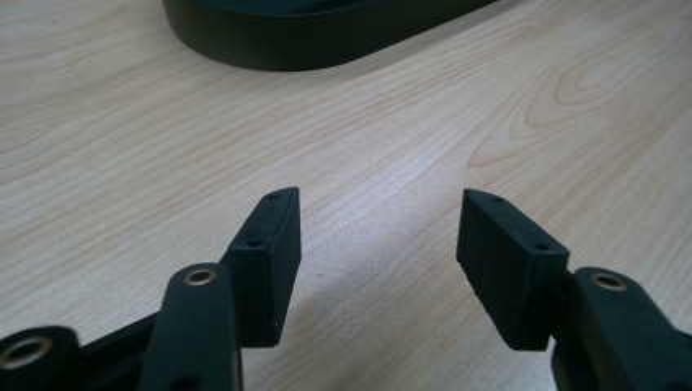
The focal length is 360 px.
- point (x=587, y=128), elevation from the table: 0 inches
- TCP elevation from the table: 1 inch
